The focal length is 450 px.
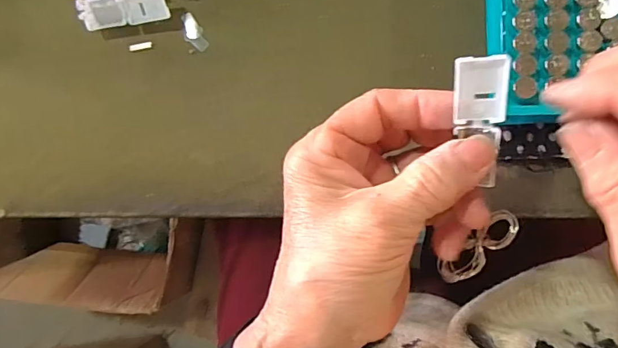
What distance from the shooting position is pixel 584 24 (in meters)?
0.223

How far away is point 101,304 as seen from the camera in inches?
28.61

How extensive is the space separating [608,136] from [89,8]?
29.4cm

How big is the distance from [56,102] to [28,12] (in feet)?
0.198

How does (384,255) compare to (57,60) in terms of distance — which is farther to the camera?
(57,60)

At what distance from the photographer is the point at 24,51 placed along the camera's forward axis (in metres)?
0.301

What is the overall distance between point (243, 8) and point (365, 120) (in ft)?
0.473

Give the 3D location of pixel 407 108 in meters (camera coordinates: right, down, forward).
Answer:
(0.042, -0.028, 0.189)

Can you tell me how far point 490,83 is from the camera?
0.173m

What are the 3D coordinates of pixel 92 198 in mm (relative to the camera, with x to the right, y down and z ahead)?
(-141, 16, 297)

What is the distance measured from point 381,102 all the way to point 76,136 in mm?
212

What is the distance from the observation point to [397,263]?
172 millimetres

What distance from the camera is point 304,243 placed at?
183 mm

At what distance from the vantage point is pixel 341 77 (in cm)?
28.6

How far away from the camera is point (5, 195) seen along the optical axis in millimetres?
309

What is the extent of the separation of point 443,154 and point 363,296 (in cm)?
6.4

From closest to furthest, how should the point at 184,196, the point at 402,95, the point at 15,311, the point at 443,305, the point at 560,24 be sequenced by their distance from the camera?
1. the point at 402,95
2. the point at 560,24
3. the point at 184,196
4. the point at 443,305
5. the point at 15,311

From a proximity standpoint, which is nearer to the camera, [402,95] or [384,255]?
[384,255]

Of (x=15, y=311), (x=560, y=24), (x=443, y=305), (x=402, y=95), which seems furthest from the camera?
(x=15, y=311)

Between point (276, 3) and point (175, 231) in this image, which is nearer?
point (276, 3)

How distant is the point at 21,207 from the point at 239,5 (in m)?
0.198

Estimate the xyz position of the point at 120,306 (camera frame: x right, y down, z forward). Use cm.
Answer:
(-30.2, 21.2, 72.6)

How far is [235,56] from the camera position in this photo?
289 mm
